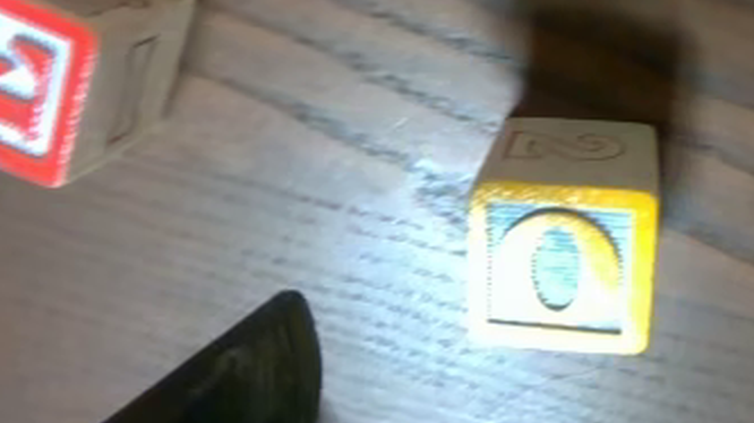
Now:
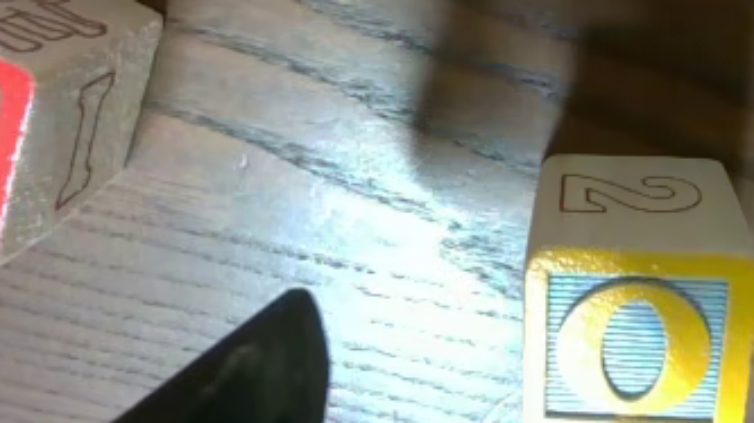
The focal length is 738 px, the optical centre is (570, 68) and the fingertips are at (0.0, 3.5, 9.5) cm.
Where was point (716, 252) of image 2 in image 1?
[624, 189]
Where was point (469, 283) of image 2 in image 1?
[443, 226]
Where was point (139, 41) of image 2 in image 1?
[176, 14]
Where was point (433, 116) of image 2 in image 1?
[413, 82]
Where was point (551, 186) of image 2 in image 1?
[503, 140]
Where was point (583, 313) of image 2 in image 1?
[515, 236]
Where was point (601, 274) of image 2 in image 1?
[529, 204]
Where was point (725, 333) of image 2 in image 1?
[630, 257]
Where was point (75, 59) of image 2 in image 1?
[126, 25]
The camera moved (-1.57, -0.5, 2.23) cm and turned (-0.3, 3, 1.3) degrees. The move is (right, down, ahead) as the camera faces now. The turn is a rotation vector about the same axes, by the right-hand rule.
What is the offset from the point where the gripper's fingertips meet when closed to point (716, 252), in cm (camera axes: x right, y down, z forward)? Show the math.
Same point in image 1: (624, 189)
Lens distortion: small
Without the rotation = (624, 189) rotated by (0.3, -3, -1.3) degrees = (588, 184)
Parallax in x = 588 - 716 = -128 px
Pixels from centre = 588 - 570 = 18 px
Depth = (focal length * move right - pixels from centre * move ahead) / parallax = (738 * (-1.57) - 18 * 2.23) / (-128) = (-1158.66 - 40.14) / (-128) = -1198.8 / (-128) = 9.4 cm
Right of the camera = (x - centre x) * depth / focal length = (716 - 570) * 9.4 / 738 = 1.9 cm
Down from the camera = (y - centre y) * depth / focal length = (252 - 68) * 9.4 / 738 = 2.3 cm
Offset = (right, down, depth) - fingertips = (1.9, 2.3, 9.4) - (0.0, 3.5, 9.5) = (1.9, -1.2, -0.1) cm
Between the fingers? maybe
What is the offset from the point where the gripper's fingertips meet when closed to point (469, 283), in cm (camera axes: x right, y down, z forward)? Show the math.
Same point in image 1: (443, 226)
Lens distortion: small
Without the rotation = (443, 226) rotated by (0.3, -3, -1.3) degrees = (407, 227)
Parallax in x = 407 - 469 = -62 px
Pixels from centre = 407 - 570 = -163 px
Depth = (focal length * move right - pixels from centre * move ahead) / parallax = (738 * (-1.57) - (-163) * 2.23) / (-62) = (-1158.66 - (-363.49)) / (-62) = -795.17 / (-62) = 12.8 cm
Right of the camera = (x - centre x) * depth / focal length = (469 - 570) * 12.8 / 738 = -1.8 cm
Down from the camera = (y - centre y) * depth / focal length = (283 - 68) * 12.8 / 738 = 3.7 cm
Offset = (right, down, depth) - fingertips = (-1.8, 3.7, 12.8) - (0.0, 3.5, 9.5) = (-1.8, 0.2, 3.3) cm
Between the fingers? no
